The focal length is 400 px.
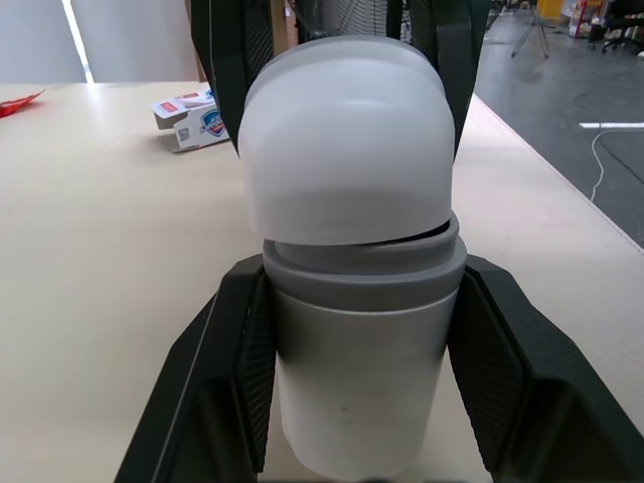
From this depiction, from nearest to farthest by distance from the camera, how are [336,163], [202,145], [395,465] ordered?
[336,163], [395,465], [202,145]

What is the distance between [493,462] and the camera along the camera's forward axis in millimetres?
70

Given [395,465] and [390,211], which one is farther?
[395,465]

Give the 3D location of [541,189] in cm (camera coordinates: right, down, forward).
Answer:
(15.8, -3.7, 28.7)

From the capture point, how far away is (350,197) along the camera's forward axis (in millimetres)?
65

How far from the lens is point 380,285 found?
0.07m

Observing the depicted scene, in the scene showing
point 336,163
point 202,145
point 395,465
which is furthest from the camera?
point 202,145

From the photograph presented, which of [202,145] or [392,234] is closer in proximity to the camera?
[392,234]

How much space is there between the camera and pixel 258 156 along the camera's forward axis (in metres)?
0.07

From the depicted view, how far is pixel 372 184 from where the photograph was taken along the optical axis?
64 mm

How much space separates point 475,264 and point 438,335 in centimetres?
1.7

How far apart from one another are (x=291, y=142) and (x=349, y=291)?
0.03 metres

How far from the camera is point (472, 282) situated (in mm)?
77

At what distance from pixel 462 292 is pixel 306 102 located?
1.93 inches

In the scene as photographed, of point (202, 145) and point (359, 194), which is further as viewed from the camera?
point (202, 145)

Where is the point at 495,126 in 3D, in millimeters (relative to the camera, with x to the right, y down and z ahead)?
(174, -117, 403)

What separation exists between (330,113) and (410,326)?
0.132ft

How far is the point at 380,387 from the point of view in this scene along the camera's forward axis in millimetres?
82

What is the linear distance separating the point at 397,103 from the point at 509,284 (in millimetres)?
40

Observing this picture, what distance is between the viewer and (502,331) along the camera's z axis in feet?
0.22

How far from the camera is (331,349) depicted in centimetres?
7.7

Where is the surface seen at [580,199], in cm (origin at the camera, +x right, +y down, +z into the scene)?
(17.8, -2.9, 27.4)
